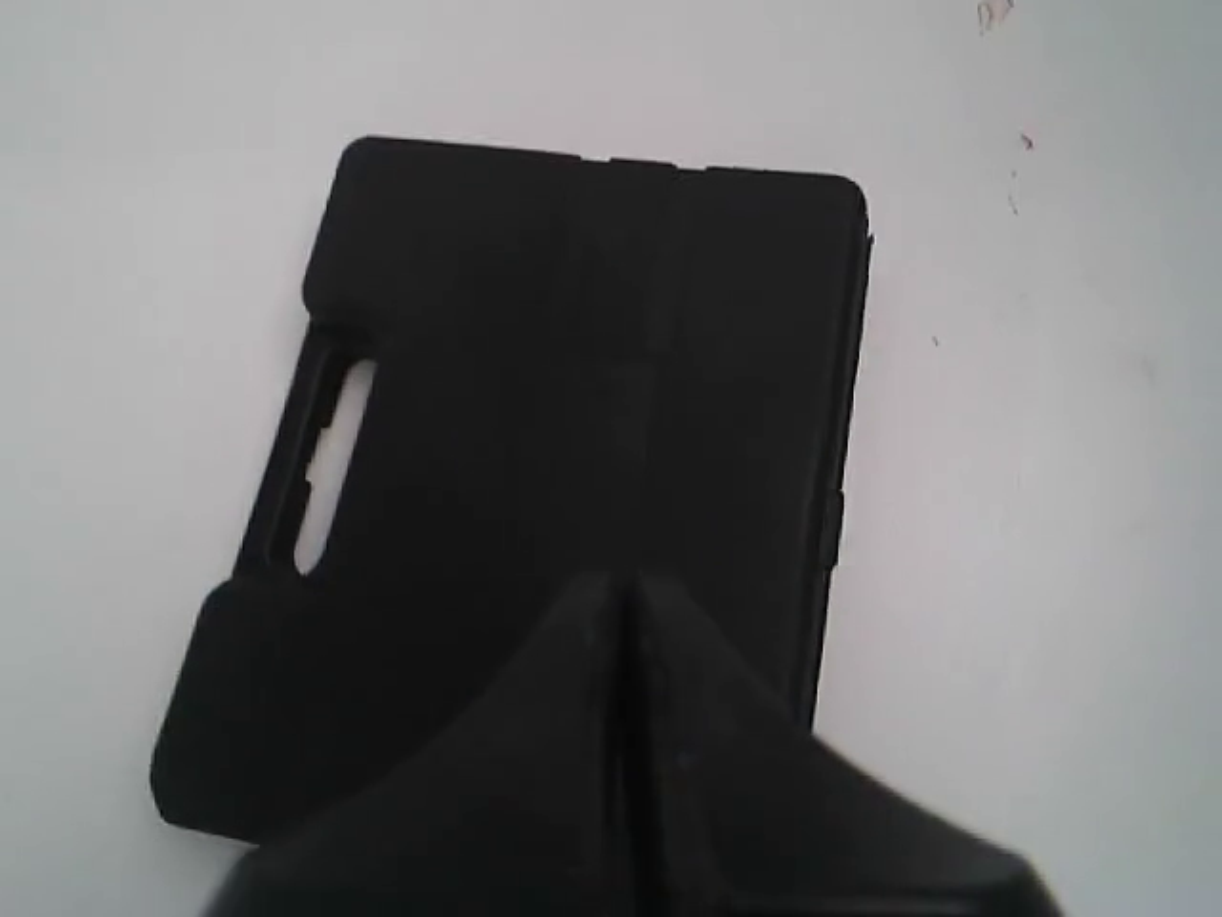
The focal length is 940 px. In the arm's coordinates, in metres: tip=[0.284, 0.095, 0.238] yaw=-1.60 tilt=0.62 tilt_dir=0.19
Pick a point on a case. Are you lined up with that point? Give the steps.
Case: pixel (571, 381)
Going straight down, the gripper lands at: (700, 669)
Offset right in the image ≈ -0.043 m
Offset up in the image ≈ 0.102 m
Image right, in the arm's axes = (cos(yaw), sin(yaw)) = (cos(-1.60), sin(-1.60)) = (-0.029, -1.000)
Image up, in the arm's axes = (-sin(yaw), cos(yaw)) = (1.000, -0.029)
Move = offset right * image right + offset up * image up = -0.043 * (-0.029, -1.000) + 0.102 * (1.000, -0.029) = (0.103, 0.040) m
Goal = tip + move = (0.284, 0.095) + (0.103, 0.040) = (0.387, 0.135) m
Distance to move = sqrt(0.103^2 + 0.040^2) = 0.110 m
Lined up (within 0.02 m)? 0.110 >= 0.02, so no
